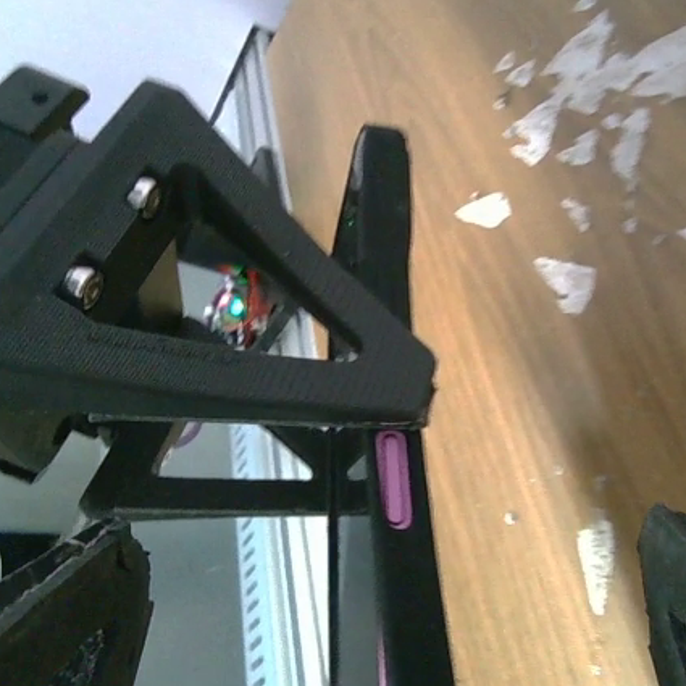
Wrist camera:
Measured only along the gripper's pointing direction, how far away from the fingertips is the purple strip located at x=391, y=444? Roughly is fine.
3 centimetres
